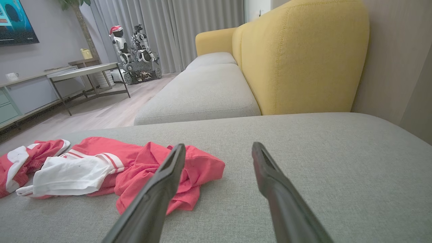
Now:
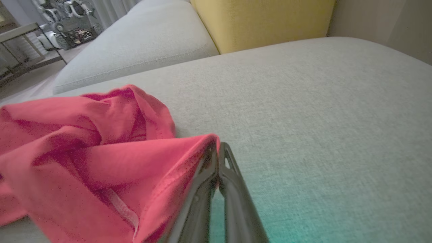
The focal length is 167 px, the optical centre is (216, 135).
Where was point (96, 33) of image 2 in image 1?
[156, 75]
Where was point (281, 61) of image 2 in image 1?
[310, 129]
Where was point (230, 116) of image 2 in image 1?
[275, 160]
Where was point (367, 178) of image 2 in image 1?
[355, 206]
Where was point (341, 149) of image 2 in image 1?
[342, 189]
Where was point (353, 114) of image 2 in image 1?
[354, 171]
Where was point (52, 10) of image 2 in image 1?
[127, 54]
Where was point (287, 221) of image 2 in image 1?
hidden
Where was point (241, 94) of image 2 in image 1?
[281, 147]
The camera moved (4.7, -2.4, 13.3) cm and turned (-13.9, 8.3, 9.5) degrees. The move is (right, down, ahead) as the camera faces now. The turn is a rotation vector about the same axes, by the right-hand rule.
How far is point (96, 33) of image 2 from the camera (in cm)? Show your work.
Match in image 1: (156, 75)
Lens distortion: small
Corrected for the turn = (156, 75) rotated by (13.9, -8.3, -9.5) degrees = (102, 33)
Disparity in x = 102 − 96 = 6 px, too small to triangulate
Depth by eye ≈ 260.0 cm
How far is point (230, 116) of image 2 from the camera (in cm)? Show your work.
Match in image 1: (275, 160)
Lens distortion: small
Corrected for the turn = (275, 160) rotated by (13.9, -8.3, -9.5) degrees = (249, 111)
Disparity in x = 249 − 230 = 19 px
Pixels from centre = 249 − 216 = 33 px
Depth = (focal length × move right − pixels from centre × move ahead) ÷ disparity = (167 × 4.7 − 33 × 13.3) ÷ 19 = (784.9 − 438.9) ÷ 19 = 346 ÷ 19 = 18.2 cm
